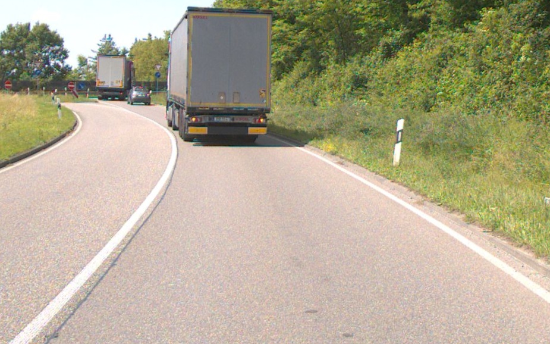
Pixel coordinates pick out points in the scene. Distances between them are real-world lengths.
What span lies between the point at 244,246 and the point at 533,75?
12474 mm

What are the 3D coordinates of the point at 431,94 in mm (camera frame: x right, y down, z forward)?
(4815, -2252, 29230)

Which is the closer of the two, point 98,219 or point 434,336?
point 434,336

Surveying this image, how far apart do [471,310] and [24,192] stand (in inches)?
410

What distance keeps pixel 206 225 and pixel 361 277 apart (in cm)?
360

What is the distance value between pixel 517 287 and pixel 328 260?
1.91 meters

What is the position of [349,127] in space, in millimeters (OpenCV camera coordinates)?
(2437, -1372, 31346)

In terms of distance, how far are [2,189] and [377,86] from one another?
20.9 m

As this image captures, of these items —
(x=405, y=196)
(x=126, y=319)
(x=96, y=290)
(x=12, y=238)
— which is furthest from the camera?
(x=405, y=196)

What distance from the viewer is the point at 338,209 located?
13177mm

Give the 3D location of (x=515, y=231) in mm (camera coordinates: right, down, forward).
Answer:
(2535, 598, 10068)

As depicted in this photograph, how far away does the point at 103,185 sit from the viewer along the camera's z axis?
1678cm

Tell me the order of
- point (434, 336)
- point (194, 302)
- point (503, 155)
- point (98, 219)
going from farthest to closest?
point (503, 155), point (98, 219), point (194, 302), point (434, 336)

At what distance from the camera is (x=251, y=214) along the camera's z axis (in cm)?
1258

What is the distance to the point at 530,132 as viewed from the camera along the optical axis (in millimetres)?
19319

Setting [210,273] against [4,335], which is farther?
[210,273]

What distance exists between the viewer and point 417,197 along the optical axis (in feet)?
48.1

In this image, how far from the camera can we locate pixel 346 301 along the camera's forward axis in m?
7.33

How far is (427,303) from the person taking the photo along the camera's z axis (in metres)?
7.30

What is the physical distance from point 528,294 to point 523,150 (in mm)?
9426

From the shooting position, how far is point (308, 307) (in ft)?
23.2

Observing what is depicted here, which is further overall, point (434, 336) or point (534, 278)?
point (534, 278)

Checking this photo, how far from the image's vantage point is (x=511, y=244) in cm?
973
